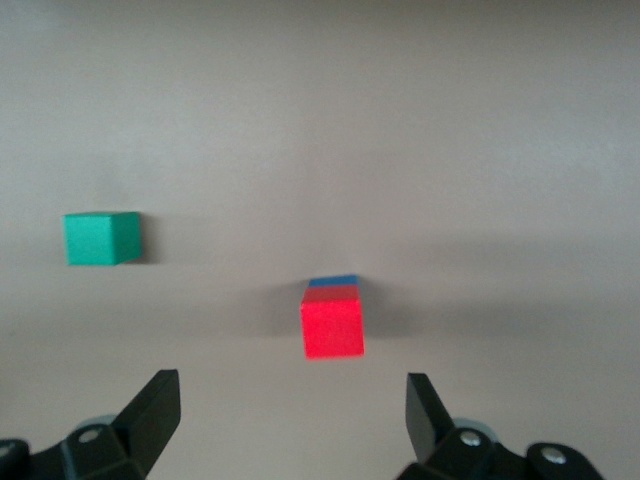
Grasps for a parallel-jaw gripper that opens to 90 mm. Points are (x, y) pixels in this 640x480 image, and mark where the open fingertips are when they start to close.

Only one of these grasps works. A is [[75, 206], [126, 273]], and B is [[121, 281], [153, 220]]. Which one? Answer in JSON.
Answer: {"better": "A", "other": "slips"}

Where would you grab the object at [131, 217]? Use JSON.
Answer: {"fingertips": [[107, 267], [109, 206]]}

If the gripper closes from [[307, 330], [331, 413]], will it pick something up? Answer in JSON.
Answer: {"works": false, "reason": "finger_hits_object"}

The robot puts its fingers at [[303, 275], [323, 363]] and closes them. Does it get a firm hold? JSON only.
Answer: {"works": true}

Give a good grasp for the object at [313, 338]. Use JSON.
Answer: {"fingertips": [[293, 321], [373, 314]]}

